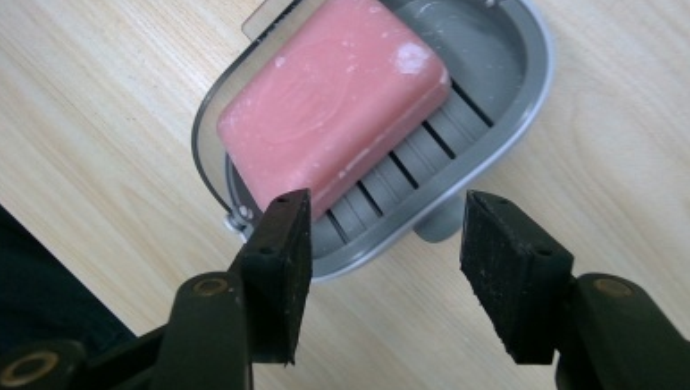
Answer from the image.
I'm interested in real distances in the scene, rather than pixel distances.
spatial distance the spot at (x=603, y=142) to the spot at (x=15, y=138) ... 300 millimeters
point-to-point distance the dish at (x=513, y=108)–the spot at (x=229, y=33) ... 133 millimeters
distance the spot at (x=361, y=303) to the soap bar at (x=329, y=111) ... 104 millimeters
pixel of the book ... not in this picture
